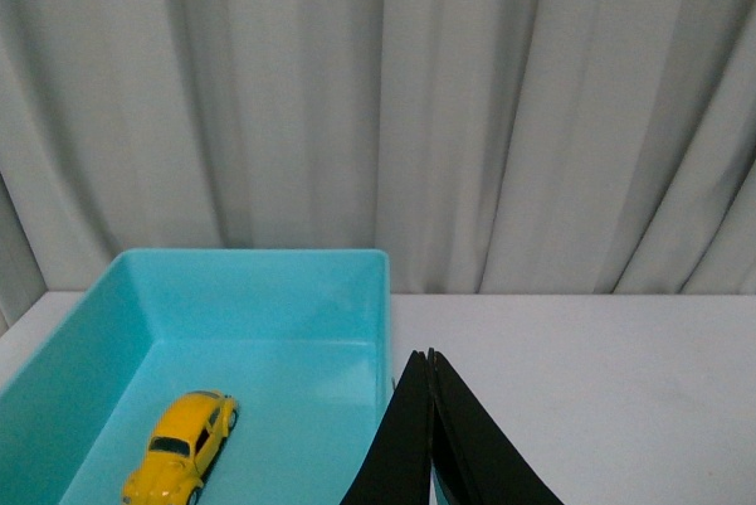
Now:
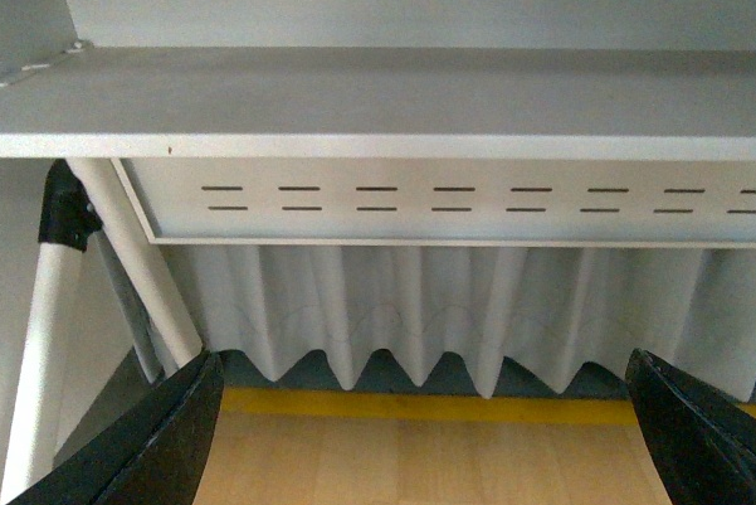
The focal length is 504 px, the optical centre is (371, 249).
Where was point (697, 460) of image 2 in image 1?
on the gripper
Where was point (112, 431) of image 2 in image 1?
on the gripper
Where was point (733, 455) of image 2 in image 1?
on the gripper
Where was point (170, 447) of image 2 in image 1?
on the gripper
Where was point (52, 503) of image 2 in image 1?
on the gripper
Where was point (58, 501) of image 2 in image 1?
on the gripper
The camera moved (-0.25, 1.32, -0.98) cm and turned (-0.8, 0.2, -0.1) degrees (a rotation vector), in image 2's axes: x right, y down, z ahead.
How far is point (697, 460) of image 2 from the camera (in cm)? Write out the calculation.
Same point in image 1: it moves with the camera, so can't triangulate
Estimated depth ≈ 8.0 cm
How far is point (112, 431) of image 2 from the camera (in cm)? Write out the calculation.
Same point in image 1: it moves with the camera, so can't triangulate
Estimated depth ≈ 7.4 cm
